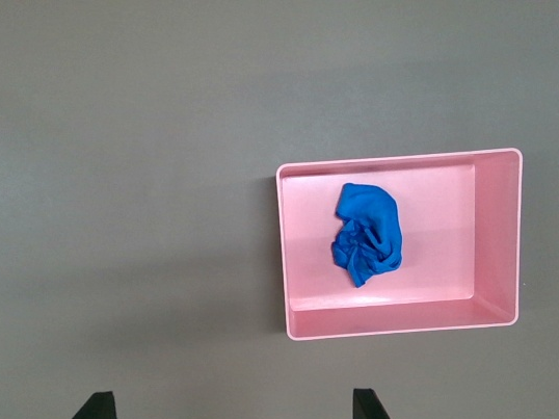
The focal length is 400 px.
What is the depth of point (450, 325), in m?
0.557
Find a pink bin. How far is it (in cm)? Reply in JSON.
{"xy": [458, 200], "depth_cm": 61.6}
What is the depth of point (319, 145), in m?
0.605
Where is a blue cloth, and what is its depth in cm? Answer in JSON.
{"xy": [368, 243], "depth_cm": 59.9}
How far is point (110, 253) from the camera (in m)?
0.637
